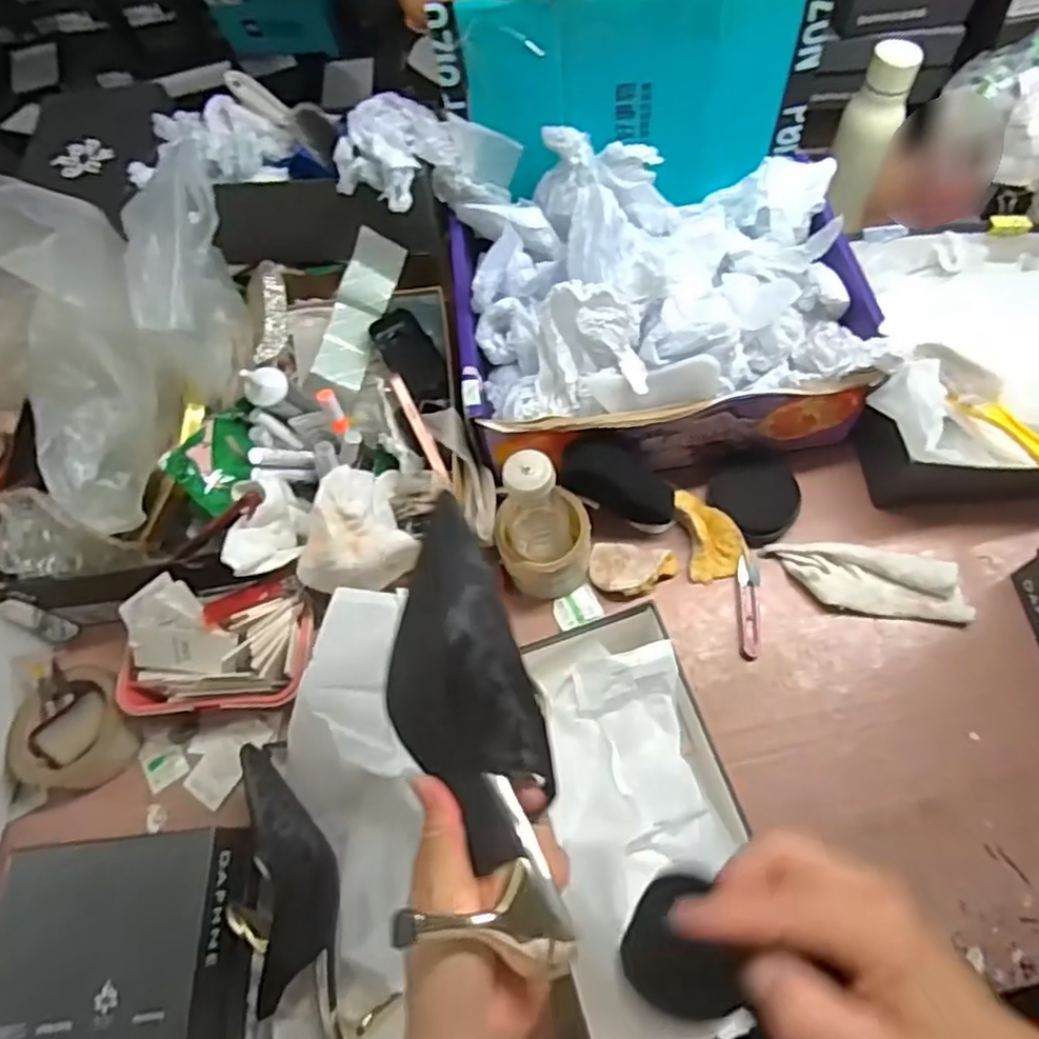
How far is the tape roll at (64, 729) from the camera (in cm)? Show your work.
Endpoints: (6, 740), (140, 740)
True size ≈ 12.2 cm
Apparent size = 140 - 6 = 134 px
Focal length ≈ 690 px
Distance = focal length * true size / apparent size = 690 * 12.2 / 134 = 62.8 cm
